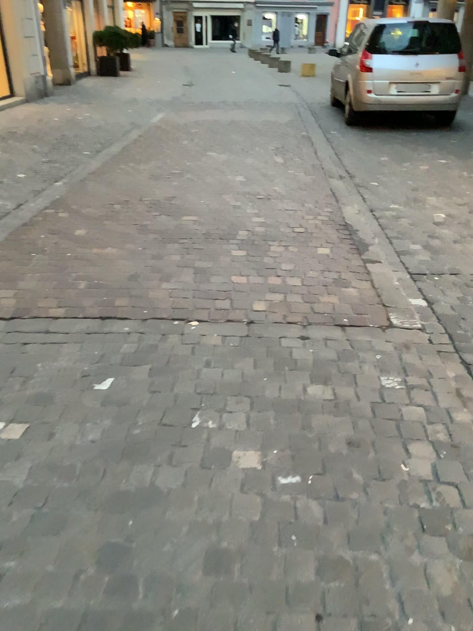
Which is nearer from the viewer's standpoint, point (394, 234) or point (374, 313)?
point (374, 313)

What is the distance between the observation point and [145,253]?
11.8 ft

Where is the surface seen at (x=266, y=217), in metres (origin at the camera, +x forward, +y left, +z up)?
(4.38, -0.26, 0.77)

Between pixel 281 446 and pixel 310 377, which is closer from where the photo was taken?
pixel 281 446

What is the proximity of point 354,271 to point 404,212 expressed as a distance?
5.05ft

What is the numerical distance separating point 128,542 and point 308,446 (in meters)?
0.71

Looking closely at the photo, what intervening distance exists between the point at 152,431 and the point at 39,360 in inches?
30.8

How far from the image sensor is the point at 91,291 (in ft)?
10.1

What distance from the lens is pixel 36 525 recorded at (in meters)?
1.55

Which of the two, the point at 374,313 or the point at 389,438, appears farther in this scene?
the point at 374,313

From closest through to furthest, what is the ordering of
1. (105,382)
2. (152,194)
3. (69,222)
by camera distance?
1. (105,382)
2. (69,222)
3. (152,194)

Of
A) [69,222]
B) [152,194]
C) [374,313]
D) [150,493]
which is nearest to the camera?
[150,493]

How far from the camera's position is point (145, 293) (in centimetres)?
303

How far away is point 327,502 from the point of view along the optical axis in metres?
1.64

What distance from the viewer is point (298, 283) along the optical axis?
319 cm

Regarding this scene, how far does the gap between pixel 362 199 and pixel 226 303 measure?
255cm

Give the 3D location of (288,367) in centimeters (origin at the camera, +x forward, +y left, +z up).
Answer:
(235, -24, -26)

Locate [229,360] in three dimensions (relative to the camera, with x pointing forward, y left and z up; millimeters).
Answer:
(2398, 29, -235)

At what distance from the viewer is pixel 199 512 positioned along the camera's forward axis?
1.60 metres

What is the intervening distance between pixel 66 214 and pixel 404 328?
3155mm

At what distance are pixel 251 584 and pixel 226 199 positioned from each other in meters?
3.83

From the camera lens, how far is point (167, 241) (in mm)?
3832

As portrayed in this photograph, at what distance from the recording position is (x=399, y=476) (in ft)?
5.78
